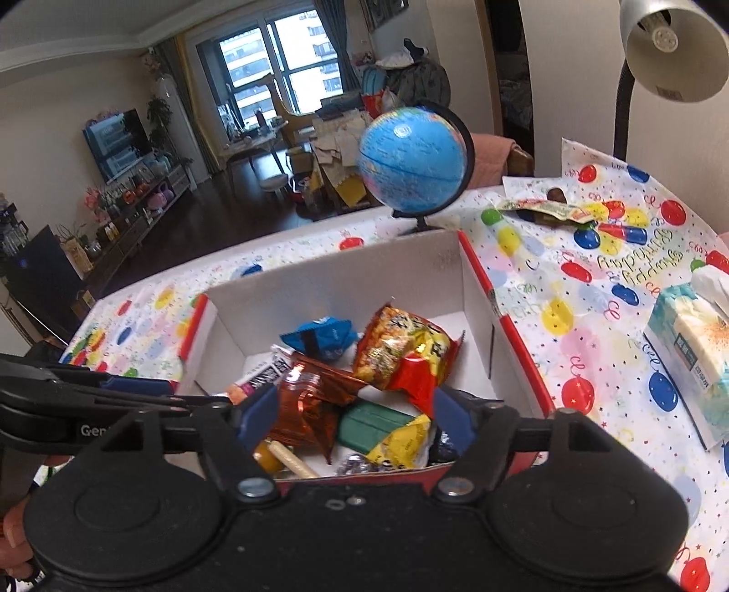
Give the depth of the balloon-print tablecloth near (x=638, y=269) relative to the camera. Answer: Maybe 34.5 centimeters.
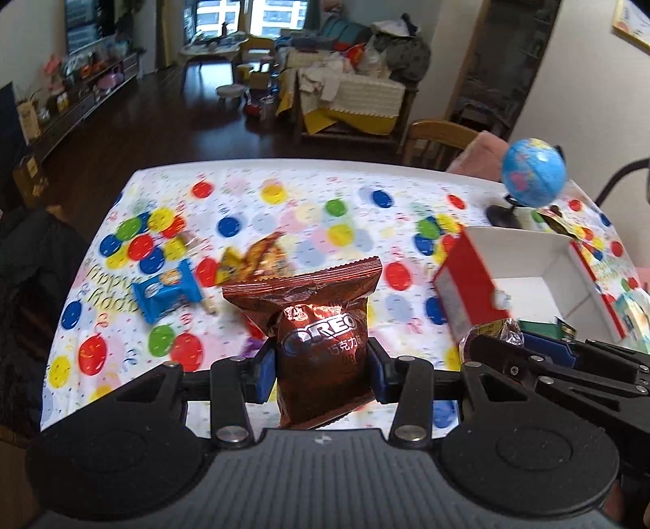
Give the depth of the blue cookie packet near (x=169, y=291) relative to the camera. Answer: Maybe 32.0 centimeters.
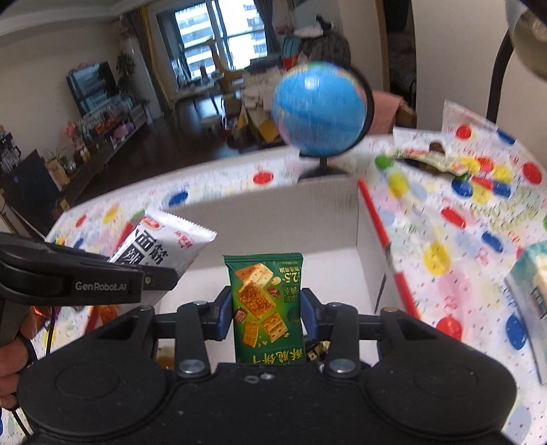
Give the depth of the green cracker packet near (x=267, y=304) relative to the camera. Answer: Maybe 12.4 centimeters.
